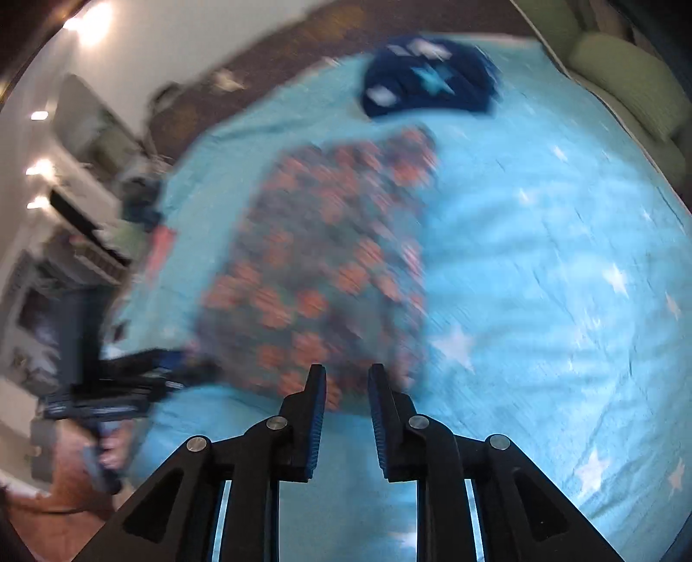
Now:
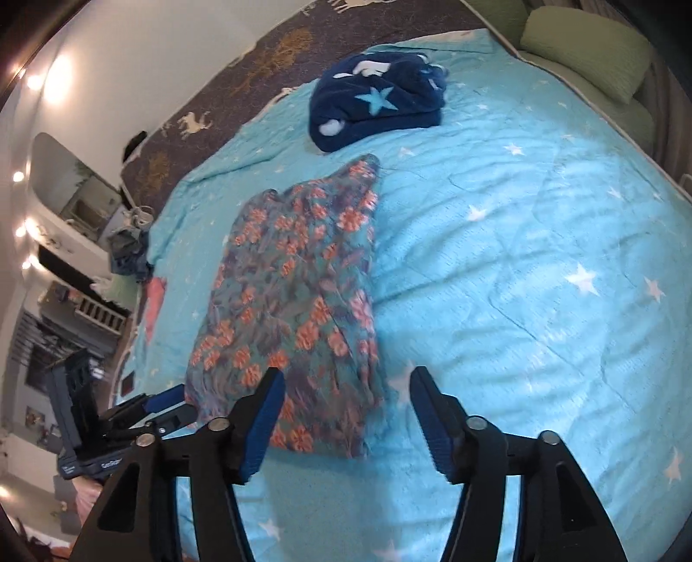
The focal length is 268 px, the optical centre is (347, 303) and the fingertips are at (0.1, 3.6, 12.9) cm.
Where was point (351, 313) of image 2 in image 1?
[405, 261]
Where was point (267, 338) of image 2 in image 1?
[301, 280]
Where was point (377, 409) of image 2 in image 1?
[421, 367]
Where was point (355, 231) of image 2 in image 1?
[413, 186]
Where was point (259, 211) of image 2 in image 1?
[297, 162]
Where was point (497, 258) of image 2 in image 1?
[544, 242]
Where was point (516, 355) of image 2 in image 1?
[559, 333]
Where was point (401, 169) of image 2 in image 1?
[454, 147]
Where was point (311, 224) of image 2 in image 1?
[361, 175]
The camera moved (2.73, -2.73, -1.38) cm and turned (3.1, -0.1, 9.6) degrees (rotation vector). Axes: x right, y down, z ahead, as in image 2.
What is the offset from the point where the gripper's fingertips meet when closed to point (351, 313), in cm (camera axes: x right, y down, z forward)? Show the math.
Same point in image 1: (405, 261)
Lens distortion: small
Without the rotation = (405, 261) rotated by (-3.1, 0.1, -9.6) degrees = (398, 267)
Parallax in x = 398 − 351 = 47 px
Pixels from centre = 398 − 347 = 51 px
Depth = (focal length × move right − pixels from centre × move ahead) ÷ parallax = (268 × 2.73 − 51 × (-1.38)) ÷ 47 = (731.64 − (-70.38)) ÷ 47 = 802.02 ÷ 47 = 17.1 cm
Right of the camera = (x − centre x) × depth ÷ focal length = (351 − 347) × 17.1 ÷ 268 = 0.3 cm
Down from the camera = (y − centre y) × depth ÷ focal length = (313 − 303) × 17.1 ÷ 268 = 0.6 cm
Offset = (right, down, depth) − fingertips = (0.3, 0.6, 17.1) − (0.1, 3.6, 12.9) = (0.2, -3.0, 4.2) cm
Between the fingers? no
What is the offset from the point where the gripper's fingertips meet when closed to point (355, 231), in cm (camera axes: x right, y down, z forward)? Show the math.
Same point in image 1: (413, 186)
Lens distortion: too large to triangulate
Estimated depth ≈ 18.6 cm
Right of the camera = (x − centre x) × depth ÷ focal length = (355 − 347) × 18.6 ÷ 268 = 0.6 cm
Down from the camera = (y − centre y) × depth ÷ focal length = (231 − 303) × 18.6 ÷ 268 = -5.0 cm
Offset = (right, down, depth) − fingertips = (0.6, -5.0, 18.6) − (0.1, 3.6, 12.9) = (0.5, -8.6, 5.7) cm
Between the fingers? no
